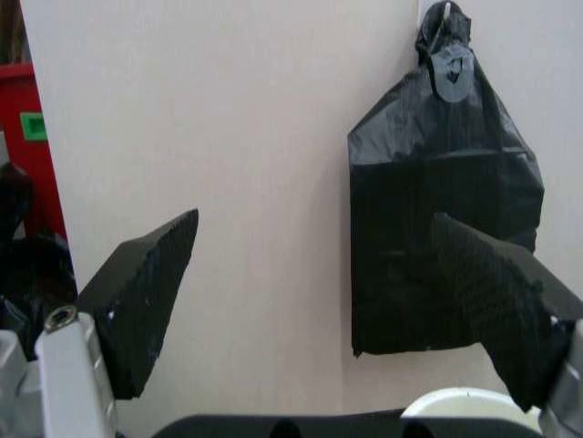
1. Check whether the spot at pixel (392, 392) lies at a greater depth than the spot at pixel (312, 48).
yes
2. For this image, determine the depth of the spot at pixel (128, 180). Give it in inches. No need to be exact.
around 19 inches
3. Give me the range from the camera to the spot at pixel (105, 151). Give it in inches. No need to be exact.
around 18 inches
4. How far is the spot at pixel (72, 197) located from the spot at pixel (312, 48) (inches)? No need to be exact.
around 17 inches
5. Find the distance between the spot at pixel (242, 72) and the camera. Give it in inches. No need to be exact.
around 18 inches
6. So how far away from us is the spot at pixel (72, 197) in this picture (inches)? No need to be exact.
around 18 inches
